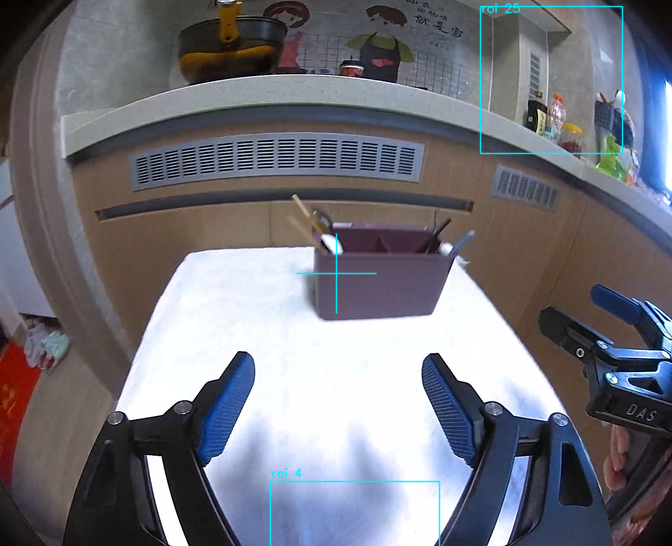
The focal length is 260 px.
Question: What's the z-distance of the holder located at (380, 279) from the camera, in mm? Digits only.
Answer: 316

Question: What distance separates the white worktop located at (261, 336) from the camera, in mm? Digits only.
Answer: 316

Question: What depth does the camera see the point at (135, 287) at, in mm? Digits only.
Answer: 517

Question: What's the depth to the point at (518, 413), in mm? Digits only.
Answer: 227

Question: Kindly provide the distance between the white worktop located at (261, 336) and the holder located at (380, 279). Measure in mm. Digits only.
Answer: 167

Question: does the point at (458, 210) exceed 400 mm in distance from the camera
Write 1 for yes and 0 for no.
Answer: 1

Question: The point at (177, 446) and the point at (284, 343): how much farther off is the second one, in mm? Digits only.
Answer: 256

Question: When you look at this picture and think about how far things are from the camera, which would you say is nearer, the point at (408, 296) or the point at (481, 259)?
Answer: point at (408, 296)

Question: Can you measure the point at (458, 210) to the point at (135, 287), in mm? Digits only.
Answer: 815

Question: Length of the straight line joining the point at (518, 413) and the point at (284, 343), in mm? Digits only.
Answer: 307

